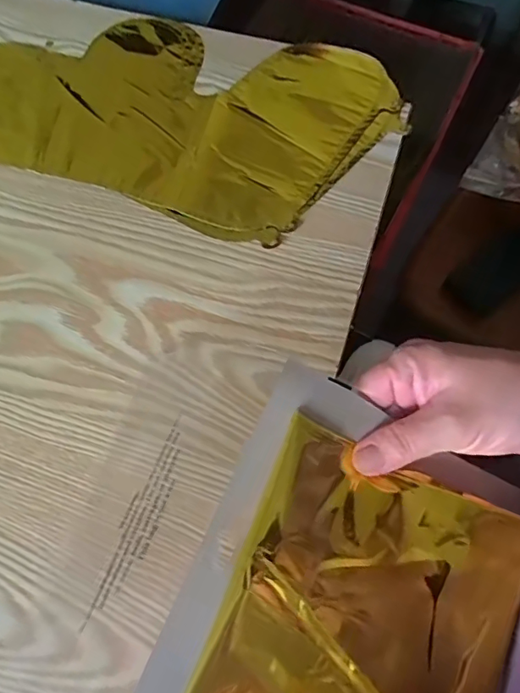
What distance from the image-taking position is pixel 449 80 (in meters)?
0.886

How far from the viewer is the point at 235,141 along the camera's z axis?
1.399 ft

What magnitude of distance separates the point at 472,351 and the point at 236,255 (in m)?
0.182

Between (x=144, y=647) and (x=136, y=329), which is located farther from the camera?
(x=136, y=329)

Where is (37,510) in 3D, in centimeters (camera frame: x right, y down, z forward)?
(-13.8, 10.1, 31.8)

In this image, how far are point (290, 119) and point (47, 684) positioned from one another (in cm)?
42.9

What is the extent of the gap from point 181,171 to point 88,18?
0.209 meters

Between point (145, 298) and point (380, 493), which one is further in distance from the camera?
point (145, 298)

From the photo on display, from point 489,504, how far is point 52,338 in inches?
11.51

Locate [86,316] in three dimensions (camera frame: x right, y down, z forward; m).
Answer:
(-0.124, -0.022, 0.369)

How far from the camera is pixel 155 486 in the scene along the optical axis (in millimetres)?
326

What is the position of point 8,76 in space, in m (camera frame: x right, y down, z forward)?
(-0.226, -0.242, 0.453)

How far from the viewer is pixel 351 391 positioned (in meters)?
0.291

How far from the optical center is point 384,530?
0.275 m

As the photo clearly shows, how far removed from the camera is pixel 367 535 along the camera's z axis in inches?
10.79

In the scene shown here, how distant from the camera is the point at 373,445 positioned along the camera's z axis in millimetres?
282

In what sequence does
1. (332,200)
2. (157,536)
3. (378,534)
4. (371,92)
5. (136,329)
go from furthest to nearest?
(371,92), (332,200), (136,329), (157,536), (378,534)

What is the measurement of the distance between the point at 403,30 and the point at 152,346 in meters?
0.793

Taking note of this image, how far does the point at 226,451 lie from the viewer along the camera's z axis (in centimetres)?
33.4

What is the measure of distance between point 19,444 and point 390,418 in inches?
9.15

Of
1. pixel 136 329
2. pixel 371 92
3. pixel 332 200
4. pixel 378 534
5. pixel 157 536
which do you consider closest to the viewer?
pixel 378 534

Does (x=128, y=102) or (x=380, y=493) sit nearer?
(x=380, y=493)

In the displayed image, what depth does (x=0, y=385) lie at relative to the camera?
349mm
